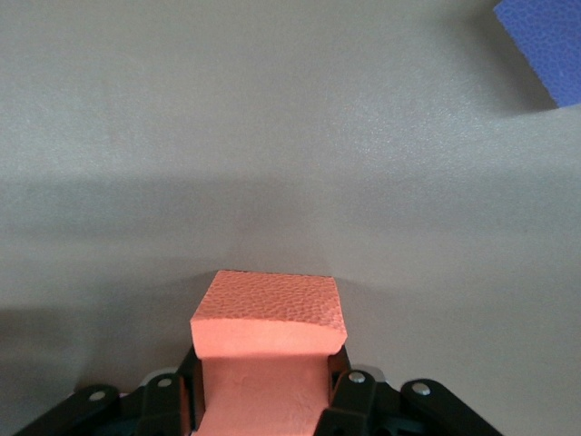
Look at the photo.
closer one? point column 319, row 308 / point column 514, row 110 point column 319, row 308
I'd like to know the distance between point column 17, row 169 and point column 241, row 242. (Unit: inches) 4.8 inches
What's the camera's distance to point column 356, row 187 in inches? 7.1 inches
